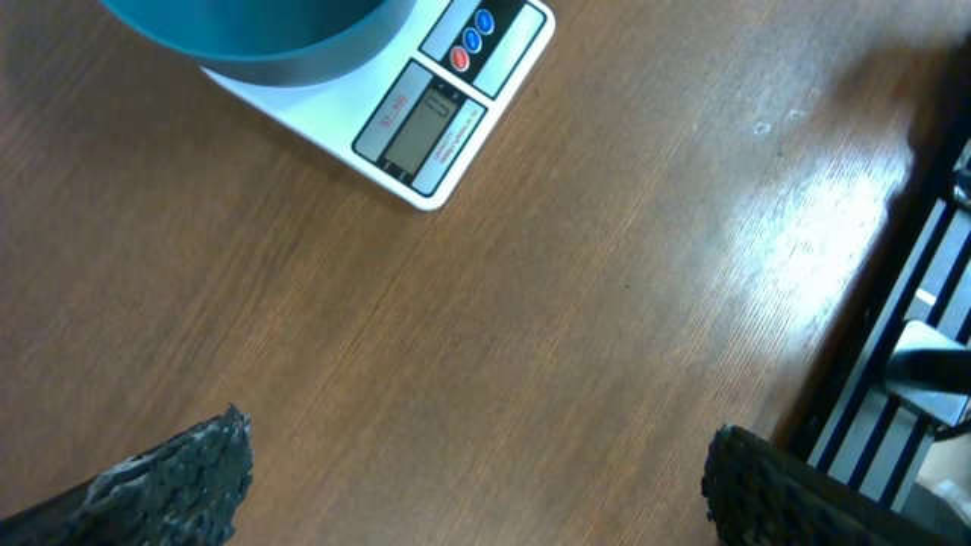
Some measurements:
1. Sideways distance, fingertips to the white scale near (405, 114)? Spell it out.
left by five centimetres
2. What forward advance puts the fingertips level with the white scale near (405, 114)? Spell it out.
twenty-four centimetres
